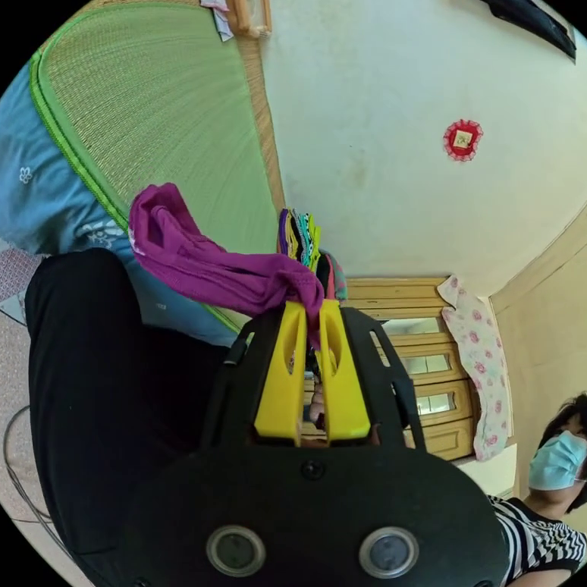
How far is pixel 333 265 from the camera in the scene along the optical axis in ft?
6.333

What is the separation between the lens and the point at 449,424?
146.0cm

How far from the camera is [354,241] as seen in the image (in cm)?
187.4

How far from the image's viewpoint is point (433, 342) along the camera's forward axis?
1.865 m

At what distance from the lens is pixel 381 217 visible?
159.4 cm

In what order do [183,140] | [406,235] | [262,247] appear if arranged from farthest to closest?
[406,235] > [262,247] > [183,140]

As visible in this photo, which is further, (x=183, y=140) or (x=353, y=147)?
(x=353, y=147)

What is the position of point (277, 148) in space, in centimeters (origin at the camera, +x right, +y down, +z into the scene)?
(-11.8, -90.9, 117.4)

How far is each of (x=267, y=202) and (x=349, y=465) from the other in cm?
116.6

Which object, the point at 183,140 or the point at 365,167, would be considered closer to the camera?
the point at 183,140

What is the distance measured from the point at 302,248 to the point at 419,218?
1090 millimetres

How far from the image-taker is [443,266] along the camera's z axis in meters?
2.036

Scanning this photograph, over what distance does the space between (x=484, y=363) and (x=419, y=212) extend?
1661 millimetres

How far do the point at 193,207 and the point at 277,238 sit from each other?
90.7 centimetres

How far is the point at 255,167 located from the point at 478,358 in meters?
2.484

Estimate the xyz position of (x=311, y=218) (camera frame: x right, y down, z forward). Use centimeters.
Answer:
(11.3, -50.5, 138.1)

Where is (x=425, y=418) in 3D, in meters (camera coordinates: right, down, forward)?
(1.228, 1.163, 1.538)

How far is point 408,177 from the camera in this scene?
1.235 metres

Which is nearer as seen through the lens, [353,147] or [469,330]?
[353,147]

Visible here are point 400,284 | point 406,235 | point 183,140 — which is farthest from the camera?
point 400,284

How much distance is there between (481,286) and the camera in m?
2.280

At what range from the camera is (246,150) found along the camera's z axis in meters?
0.725

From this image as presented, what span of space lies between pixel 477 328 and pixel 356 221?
69.87 inches
